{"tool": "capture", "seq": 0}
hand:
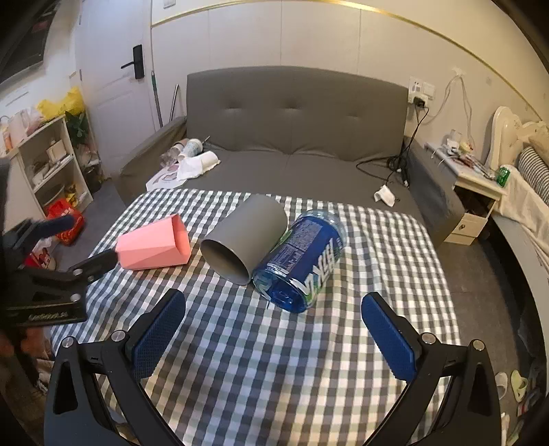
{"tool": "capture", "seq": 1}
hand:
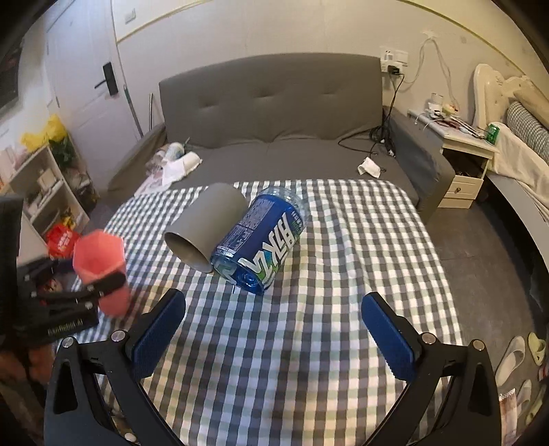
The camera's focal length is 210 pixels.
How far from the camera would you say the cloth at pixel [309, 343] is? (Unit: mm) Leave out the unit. 179
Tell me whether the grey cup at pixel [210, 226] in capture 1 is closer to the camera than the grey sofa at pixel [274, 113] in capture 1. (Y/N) Y
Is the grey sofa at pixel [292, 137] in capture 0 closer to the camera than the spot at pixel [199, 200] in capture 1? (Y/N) N
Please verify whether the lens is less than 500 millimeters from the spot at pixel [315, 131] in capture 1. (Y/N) N
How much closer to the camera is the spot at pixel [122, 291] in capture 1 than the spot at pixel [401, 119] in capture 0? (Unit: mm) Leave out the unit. 635
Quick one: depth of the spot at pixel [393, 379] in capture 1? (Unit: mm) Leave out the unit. 138
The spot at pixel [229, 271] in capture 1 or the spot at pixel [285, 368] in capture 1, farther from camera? spot at pixel [229, 271] in capture 1
